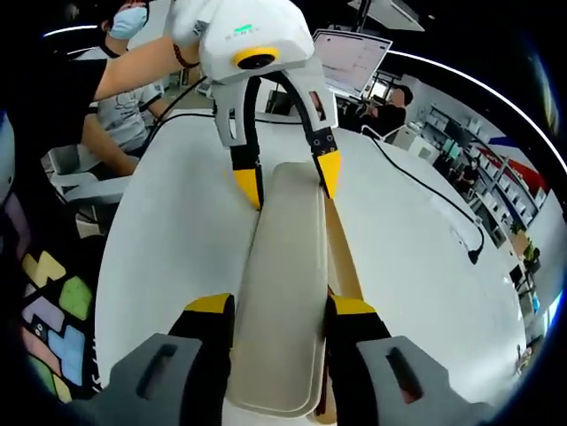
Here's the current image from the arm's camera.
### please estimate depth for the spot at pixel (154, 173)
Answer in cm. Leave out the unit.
19.2

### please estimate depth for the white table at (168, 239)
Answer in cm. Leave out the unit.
14.0

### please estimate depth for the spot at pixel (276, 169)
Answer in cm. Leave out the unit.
21.9

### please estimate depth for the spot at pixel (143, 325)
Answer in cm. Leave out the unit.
8.5

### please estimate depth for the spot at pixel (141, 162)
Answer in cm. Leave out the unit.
19.9

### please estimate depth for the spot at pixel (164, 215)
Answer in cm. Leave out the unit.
15.5

